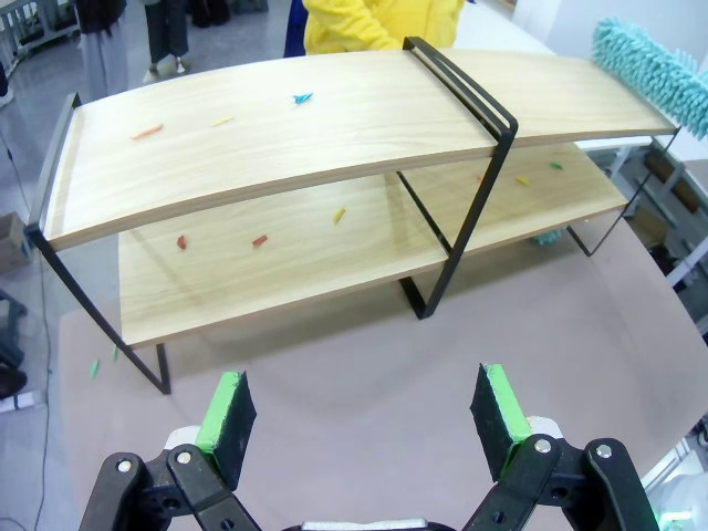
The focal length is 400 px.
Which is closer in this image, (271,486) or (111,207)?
(111,207)

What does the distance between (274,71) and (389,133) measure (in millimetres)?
160

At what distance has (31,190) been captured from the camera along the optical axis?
1.55 m

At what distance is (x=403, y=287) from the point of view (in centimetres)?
62.3

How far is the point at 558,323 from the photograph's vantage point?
61.7cm

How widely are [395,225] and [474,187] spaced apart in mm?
158

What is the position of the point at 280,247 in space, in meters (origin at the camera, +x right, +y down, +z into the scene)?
(-0.076, -0.032, 0.465)

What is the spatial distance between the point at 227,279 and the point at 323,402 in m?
0.22

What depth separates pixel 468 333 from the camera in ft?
1.96

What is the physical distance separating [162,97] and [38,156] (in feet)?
6.85

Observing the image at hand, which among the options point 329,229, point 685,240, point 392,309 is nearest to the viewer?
point 329,229

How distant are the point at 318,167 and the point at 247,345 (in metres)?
0.32

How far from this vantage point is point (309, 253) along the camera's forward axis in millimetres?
466

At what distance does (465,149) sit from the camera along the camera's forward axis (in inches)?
13.46

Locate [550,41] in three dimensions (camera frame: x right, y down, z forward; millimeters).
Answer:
(802, -910, 1241)

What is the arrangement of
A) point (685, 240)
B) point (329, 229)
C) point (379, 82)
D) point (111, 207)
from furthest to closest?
point (685, 240), point (329, 229), point (379, 82), point (111, 207)

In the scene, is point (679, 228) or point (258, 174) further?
point (679, 228)

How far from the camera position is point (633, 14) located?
1.17 meters

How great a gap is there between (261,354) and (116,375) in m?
0.21

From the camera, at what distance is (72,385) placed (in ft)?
1.50

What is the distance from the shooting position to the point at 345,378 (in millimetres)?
553

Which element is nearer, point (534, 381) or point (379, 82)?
point (379, 82)

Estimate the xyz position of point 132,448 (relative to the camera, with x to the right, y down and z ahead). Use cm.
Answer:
(-27.7, 22.7, 43.8)
